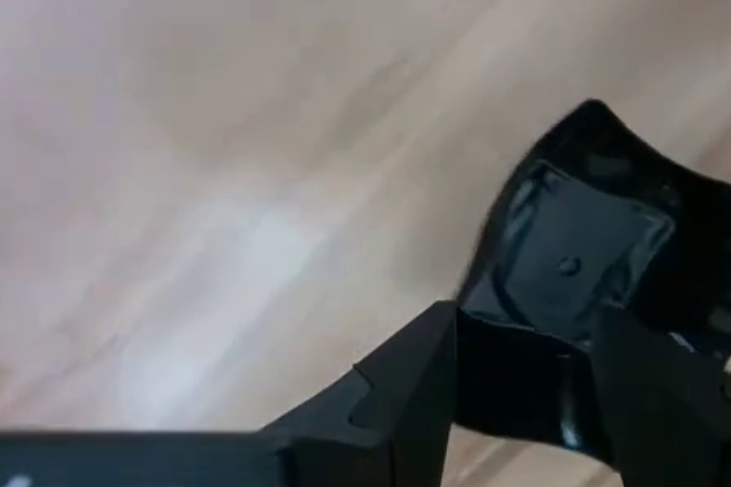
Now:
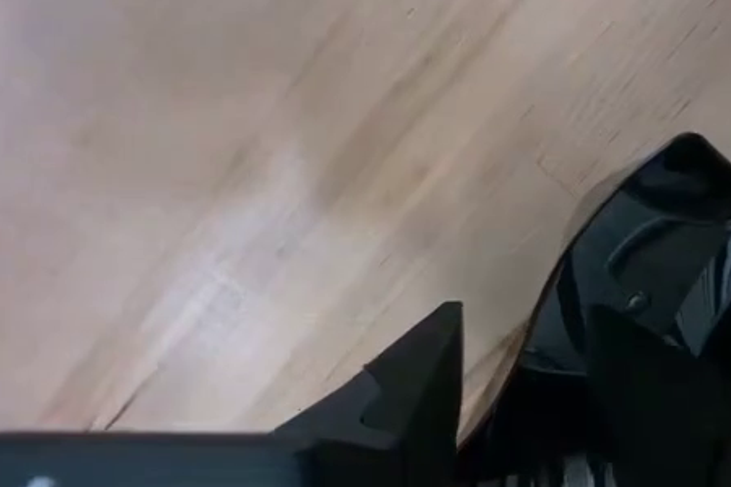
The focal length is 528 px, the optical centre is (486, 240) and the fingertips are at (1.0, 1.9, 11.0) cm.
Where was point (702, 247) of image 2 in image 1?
[623, 218]
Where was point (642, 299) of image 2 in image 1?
[572, 263]
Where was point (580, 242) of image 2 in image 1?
[514, 201]
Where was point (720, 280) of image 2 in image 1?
[638, 247]
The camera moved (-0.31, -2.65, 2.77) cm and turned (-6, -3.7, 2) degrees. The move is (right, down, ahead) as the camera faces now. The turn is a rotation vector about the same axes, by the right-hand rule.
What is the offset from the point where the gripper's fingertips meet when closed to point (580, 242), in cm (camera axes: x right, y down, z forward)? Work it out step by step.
Same point in image 1: (514, 201)
Lens distortion: small
Corrected for the turn = (514, 201) rotated by (6, 3.7, -2) degrees = (547, 143)
Disparity in y = 143 − 242 = -99 px
Pixels from centre = 143 − 240 = -97 px
Depth = (focal length × move down − pixels from centre × move ahead) / disparity = (528 × (-2.65) − (-97) × 2.77) / (-99) = (-1399.2 − (-268.69)) / (-99) = -1130.51 / (-99) = 11.4 cm
Right of the camera = (x − centre x) × depth / focal length = (580 − 486) × 11.4 / 528 = 2.0 cm
Down from the camera = (y − centre y) × depth / focal length = (242 − 240) × 11.4 / 528 = 0.0 cm
Offset = (right, down, depth) − fingertips = (2.0, 0.0, 11.4) − (1.0, 1.9, 11.0) = (1.0, -1.9, 0.4) cm
Between the fingers? maybe
